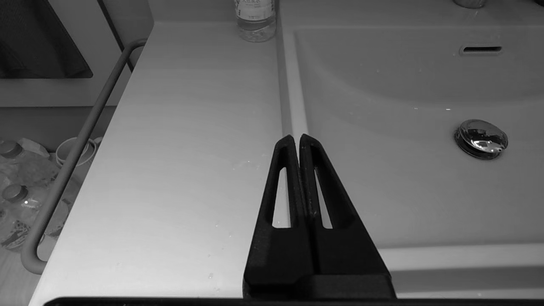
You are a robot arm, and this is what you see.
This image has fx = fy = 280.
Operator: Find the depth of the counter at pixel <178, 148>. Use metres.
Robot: Close to 0.321 metres.
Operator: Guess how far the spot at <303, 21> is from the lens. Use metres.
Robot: The depth is 0.406 metres.
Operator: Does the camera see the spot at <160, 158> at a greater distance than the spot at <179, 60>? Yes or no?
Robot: no
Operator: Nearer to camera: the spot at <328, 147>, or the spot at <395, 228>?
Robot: That's the spot at <395, 228>.
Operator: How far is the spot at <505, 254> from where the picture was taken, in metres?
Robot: Close to 0.202 metres.
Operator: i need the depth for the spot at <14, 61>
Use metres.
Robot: The spot at <14, 61> sits about 0.549 metres away.
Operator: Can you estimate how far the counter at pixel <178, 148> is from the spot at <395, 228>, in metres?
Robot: Straight line: 0.277 metres.
